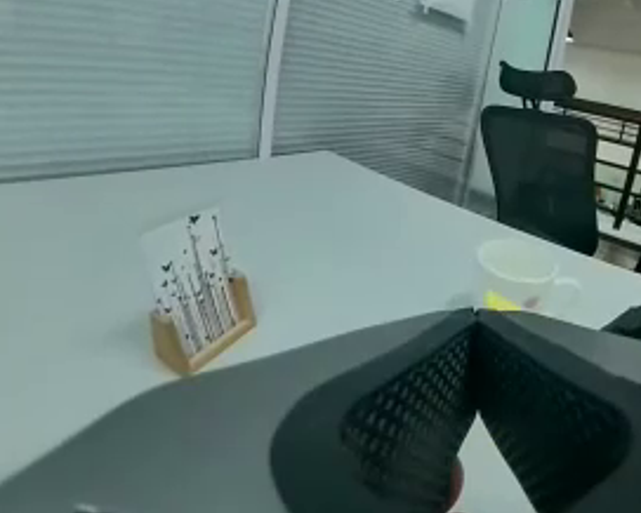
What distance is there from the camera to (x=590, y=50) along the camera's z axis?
129.06 inches

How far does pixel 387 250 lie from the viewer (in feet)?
1.943

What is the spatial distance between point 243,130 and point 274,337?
638mm

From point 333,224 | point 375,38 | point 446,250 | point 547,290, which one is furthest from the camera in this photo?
point 375,38

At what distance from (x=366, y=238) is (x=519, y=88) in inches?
37.37

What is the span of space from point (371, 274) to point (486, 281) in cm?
18.4

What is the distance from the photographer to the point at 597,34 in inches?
119.45

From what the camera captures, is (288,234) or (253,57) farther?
(253,57)

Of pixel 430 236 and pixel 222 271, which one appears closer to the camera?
pixel 222 271

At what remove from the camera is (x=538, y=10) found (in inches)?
59.48

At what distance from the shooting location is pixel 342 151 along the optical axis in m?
1.138

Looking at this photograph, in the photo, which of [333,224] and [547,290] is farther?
[333,224]

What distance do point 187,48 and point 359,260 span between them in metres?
0.594

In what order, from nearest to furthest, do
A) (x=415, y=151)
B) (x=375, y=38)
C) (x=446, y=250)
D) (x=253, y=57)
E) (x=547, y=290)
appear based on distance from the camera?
1. (x=547, y=290)
2. (x=446, y=250)
3. (x=253, y=57)
4. (x=375, y=38)
5. (x=415, y=151)

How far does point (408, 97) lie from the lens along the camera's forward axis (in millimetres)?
1195

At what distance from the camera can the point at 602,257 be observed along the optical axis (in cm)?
193.8

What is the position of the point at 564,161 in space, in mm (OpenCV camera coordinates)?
(862, -306, 1053)

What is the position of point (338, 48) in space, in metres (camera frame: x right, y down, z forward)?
(0.012, -0.584, 0.938)

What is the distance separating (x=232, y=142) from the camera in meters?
0.912

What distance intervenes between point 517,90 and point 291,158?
0.847m

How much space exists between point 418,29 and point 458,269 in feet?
3.175

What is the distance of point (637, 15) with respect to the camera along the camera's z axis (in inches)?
98.72

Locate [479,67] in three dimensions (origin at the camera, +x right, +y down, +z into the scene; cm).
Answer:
(68.3, -85.6, 135.9)
